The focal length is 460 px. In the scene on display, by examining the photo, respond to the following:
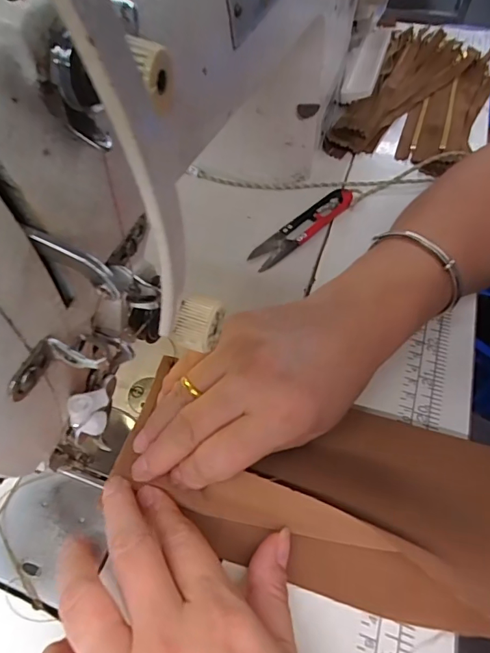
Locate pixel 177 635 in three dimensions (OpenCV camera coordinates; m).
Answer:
(-0.025, 0.114, 0.173)

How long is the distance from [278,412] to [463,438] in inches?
4.95

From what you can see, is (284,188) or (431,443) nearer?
(431,443)

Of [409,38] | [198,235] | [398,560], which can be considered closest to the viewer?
[398,560]

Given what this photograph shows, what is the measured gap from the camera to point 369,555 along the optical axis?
9.08 inches

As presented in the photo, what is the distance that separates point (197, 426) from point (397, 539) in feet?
0.371

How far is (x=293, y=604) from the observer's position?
0.227 meters

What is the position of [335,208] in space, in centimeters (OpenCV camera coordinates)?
(7.3, -9.6, 37.2)

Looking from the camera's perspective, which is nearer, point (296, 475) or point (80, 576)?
point (80, 576)

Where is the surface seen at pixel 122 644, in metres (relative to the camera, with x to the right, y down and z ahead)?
(-0.045, 0.117, 0.172)

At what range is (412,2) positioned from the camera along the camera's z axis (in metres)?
2.047

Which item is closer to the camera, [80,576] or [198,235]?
[80,576]

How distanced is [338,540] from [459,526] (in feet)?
0.196

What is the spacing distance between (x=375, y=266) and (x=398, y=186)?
0.150 meters

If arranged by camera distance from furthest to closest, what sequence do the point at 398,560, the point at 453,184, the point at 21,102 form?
the point at 453,184, the point at 398,560, the point at 21,102

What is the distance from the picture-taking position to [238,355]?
0.224 m

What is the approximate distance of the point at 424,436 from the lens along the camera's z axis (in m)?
0.270

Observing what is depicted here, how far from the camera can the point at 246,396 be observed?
0.708 feet

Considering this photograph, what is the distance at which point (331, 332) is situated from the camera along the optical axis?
0.791 ft

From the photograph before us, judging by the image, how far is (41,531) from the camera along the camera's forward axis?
0.788 ft

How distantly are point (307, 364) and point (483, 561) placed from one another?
0.396 ft

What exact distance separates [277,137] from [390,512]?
27.4 cm

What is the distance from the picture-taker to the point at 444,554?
0.749ft
